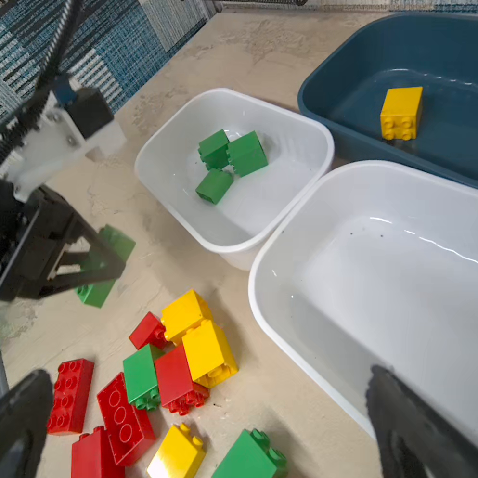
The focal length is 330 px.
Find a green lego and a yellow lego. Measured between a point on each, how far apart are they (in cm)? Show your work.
Green lego: pixel (252, 465), depth: about 22.5 cm
Yellow lego: pixel (178, 457), depth: about 26.3 cm
Gap across the image: about 5.9 cm
Depth gap = 26.3 - 22.5 = 3.8 cm
Straight-line distance = sqrt(gap across the image^2 + depth gap^2) = sqrt(5.9^2 + 3.8^2) = 7.0 cm
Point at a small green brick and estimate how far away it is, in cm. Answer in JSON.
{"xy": [140, 374], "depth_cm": 30.1}
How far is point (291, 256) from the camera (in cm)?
29.4
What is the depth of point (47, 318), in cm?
44.5
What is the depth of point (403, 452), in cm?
8.1
